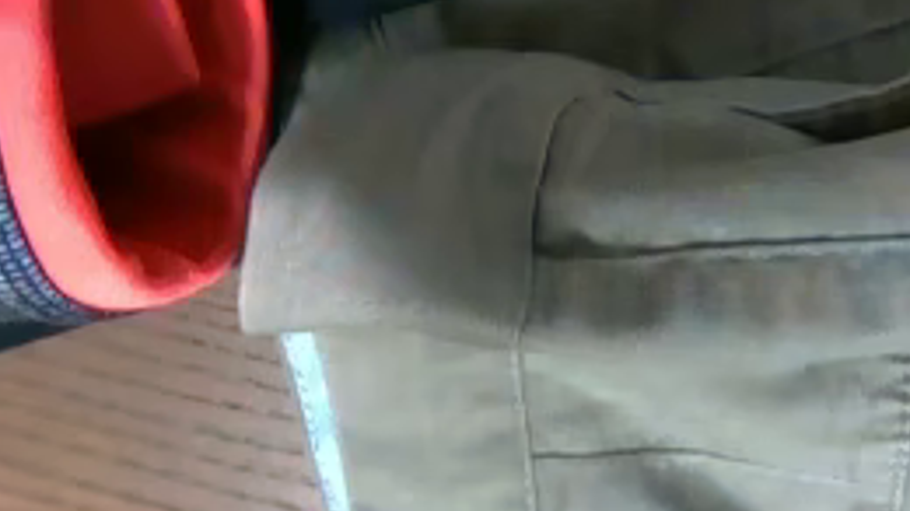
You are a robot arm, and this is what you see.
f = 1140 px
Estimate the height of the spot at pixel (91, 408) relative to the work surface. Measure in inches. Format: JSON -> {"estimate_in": 0.0}
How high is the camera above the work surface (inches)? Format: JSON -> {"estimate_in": 8.7}
